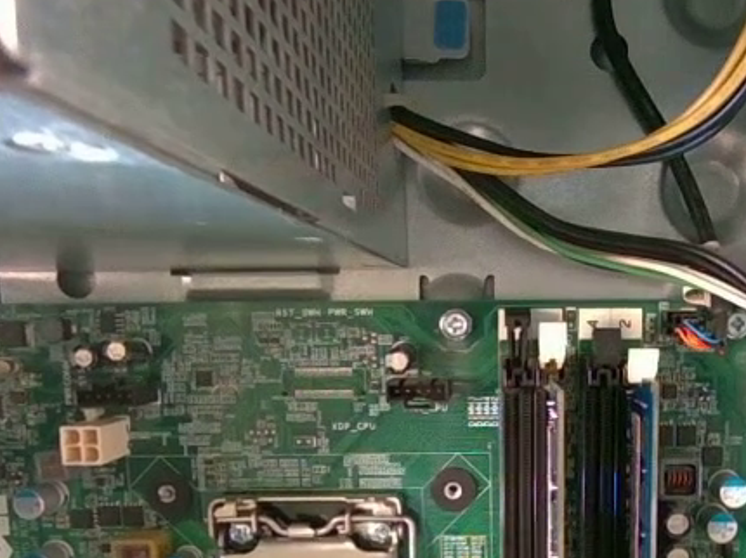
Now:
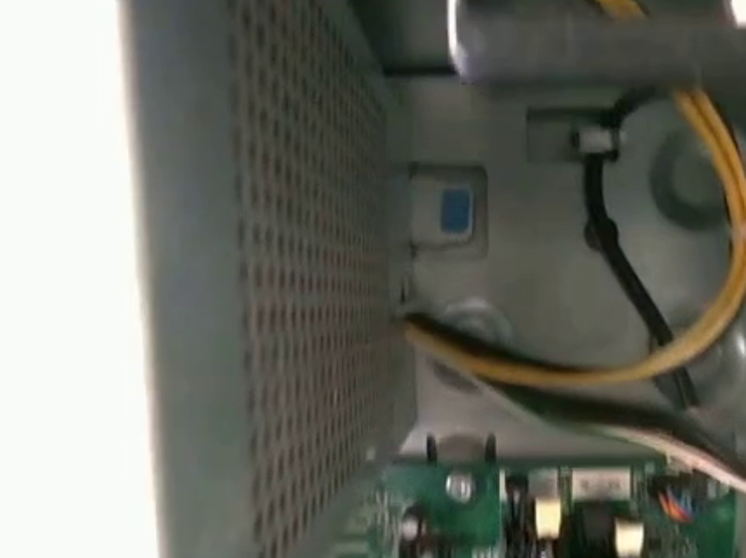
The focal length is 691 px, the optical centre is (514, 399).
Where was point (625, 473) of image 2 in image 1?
[636, 312]
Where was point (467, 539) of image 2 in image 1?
[463, 384]
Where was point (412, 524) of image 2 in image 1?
[400, 358]
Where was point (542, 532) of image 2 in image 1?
[545, 361]
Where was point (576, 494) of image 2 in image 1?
[584, 331]
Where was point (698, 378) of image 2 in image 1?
[715, 212]
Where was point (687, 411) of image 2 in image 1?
[705, 245]
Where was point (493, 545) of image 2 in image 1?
[492, 393]
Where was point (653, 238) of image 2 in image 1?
[666, 59]
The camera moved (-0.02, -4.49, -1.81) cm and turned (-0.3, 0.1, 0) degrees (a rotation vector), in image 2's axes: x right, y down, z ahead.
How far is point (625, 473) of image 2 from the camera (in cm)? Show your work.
Same point in image 1: (636, 312)
Lens distortion: small
Without the rotation = (636, 312) rotated by (0.3, -0.1, 0) degrees = (635, 308)
Disparity in y = 308 − 473 = -165 px
Pixels from centre = 308 − 399 = -91 px
Depth = (focal length × move down − pixels from centre × move ahead) ÷ disparity = (691 × (-4.49) − (-91) × (-1.81)) ÷ (-165) = (-3102.59 − 164.71) ÷ (-165) = -3267.3 ÷ (-165) = 19.8 cm
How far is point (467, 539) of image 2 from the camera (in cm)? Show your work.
Same point in image 1: (463, 384)
Lens distortion: small
Without the rotation = (463, 384) rotated by (0.3, -0.1, 0) degrees = (462, 380)
Disparity in y = 380 − 539 = -159 px
Pixels from centre = 380 − 399 = -19 px
Depth = (focal length × move down − pixels from centre × move ahead) ÷ disparity = (691 × (-4.49) − (-19) × (-1.81)) ÷ (-159) = (-3102.59 − 34.39) ÷ (-159) = -3136.98 ÷ (-159) = 19.7 cm
